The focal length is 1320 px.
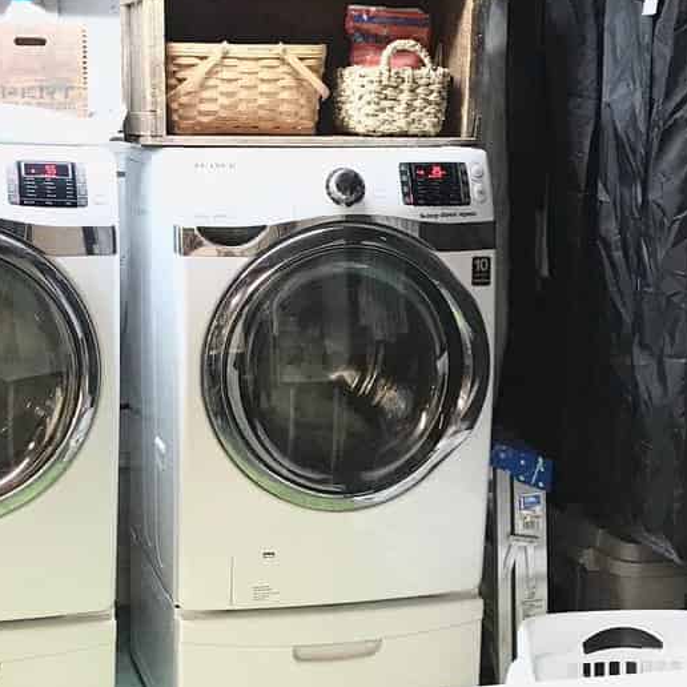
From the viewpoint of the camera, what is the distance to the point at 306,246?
2977 millimetres

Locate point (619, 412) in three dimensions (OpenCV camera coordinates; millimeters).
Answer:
(692, 170, 3368)

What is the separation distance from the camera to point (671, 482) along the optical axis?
10.4 ft

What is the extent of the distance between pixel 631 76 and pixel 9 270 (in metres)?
1.56

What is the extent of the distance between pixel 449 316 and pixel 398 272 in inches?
6.2

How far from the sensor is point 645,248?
323cm

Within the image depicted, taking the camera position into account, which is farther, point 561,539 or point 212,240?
point 561,539

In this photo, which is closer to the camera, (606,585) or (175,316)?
(175,316)

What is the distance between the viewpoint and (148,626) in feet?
11.3

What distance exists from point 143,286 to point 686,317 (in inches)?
51.6

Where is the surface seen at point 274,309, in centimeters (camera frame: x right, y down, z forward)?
(-16, -8, 302)

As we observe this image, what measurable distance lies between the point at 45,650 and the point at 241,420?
0.69 meters

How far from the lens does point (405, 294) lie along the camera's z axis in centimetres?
311

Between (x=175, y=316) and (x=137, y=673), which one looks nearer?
(x=175, y=316)

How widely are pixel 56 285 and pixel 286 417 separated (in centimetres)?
63

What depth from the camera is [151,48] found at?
308 cm

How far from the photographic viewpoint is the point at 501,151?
4.03m

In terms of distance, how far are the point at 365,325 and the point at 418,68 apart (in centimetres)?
67

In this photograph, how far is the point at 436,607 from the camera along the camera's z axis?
3216 mm

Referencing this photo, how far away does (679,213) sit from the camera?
121 inches

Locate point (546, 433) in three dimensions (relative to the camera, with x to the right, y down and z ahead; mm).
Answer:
(570, 251, 3769)
